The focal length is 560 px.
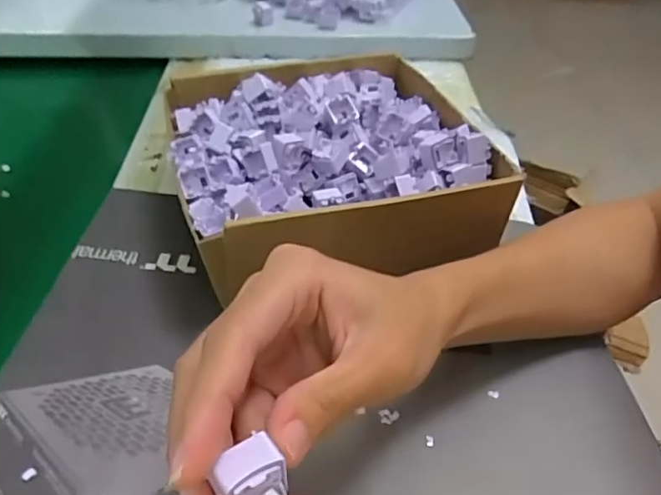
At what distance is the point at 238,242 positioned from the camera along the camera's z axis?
31.8 centimetres

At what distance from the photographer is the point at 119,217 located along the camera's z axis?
1.352 ft

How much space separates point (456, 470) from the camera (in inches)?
10.88

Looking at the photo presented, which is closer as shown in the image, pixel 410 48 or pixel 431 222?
pixel 431 222

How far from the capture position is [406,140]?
1.351 ft

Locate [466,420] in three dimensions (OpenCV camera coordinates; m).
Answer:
(0.075, 0.096, 0.299)

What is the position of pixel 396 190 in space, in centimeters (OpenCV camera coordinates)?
(4.3, -3.6, 37.9)

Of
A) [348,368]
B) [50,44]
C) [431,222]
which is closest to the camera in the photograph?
[348,368]

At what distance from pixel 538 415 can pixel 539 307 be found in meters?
0.062

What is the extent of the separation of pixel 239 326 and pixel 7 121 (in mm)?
697

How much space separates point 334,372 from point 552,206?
0.848 m

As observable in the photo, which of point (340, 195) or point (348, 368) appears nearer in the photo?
point (348, 368)

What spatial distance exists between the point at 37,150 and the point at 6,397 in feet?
1.878

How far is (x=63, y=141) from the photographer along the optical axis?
0.764m

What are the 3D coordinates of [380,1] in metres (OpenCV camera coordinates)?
(0.058, -0.288, 0.706)

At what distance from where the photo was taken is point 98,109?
72.3 centimetres

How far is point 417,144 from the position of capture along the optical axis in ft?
1.355

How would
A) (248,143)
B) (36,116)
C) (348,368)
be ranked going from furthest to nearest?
(36,116) → (248,143) → (348,368)

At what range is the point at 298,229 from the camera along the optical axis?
12.82 inches

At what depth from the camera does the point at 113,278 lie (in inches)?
14.92

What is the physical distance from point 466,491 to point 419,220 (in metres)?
0.161

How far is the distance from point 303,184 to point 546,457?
9.63 inches
